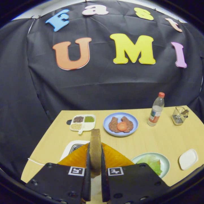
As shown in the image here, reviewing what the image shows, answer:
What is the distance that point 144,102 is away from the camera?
780 millimetres

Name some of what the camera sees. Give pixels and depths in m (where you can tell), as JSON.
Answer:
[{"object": "green plate", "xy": [165, 162]}, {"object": "bread slice", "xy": [95, 149]}, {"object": "toaster", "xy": [72, 148], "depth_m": 0.218}]

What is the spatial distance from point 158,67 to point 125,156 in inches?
30.62

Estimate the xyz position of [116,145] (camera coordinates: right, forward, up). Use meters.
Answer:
(0.072, 0.391, -0.243)

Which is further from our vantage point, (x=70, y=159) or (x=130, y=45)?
(x=130, y=45)

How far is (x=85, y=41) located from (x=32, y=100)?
28.76 inches

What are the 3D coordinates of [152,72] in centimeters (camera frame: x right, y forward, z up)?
(43.3, 65.1, 28.6)

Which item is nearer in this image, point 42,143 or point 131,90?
point 42,143

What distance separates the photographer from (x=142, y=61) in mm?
618

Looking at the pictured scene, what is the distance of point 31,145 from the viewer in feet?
1.821

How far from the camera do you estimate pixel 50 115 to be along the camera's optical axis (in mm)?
825

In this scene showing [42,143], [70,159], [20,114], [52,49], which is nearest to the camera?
[70,159]

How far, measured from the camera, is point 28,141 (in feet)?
1.751

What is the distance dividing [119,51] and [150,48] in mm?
286

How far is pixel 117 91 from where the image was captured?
0.754 meters

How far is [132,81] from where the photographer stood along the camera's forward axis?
707mm

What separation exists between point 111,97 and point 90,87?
7.66 inches

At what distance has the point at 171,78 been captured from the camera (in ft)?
2.086
